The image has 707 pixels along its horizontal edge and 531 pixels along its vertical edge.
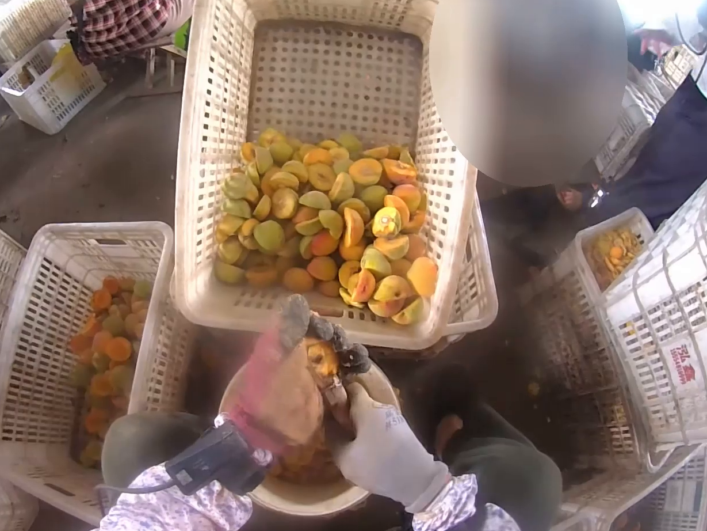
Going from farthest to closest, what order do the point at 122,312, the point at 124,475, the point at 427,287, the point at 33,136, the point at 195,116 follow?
1. the point at 33,136
2. the point at 122,312
3. the point at 427,287
4. the point at 195,116
5. the point at 124,475

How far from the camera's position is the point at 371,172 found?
1.762 feet

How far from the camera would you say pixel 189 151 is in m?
0.380

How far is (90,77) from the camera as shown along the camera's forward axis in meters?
0.982

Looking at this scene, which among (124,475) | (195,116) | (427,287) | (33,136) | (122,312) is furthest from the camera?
(33,136)

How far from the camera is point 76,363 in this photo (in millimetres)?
611

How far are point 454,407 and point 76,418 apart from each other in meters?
0.898

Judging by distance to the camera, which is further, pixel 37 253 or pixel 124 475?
pixel 37 253

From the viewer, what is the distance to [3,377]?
382 mm

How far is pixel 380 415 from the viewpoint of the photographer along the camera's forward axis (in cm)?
27.5

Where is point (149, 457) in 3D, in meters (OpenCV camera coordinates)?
(-0.188, 0.183, 0.260)

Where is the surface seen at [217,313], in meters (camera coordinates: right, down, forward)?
(-0.179, 0.063, 0.442)

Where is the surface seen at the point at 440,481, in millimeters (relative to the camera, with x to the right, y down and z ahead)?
(77, 167, 240)

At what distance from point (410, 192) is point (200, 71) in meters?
0.343

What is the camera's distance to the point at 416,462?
25.0 cm

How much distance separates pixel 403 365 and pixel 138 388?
0.542m

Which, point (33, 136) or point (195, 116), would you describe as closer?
point (195, 116)

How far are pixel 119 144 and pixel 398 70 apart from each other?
0.916m

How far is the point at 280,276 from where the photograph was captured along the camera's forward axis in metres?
0.563

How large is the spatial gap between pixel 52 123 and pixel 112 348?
103.4cm

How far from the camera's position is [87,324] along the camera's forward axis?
647 millimetres

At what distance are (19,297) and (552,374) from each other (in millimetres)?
1148
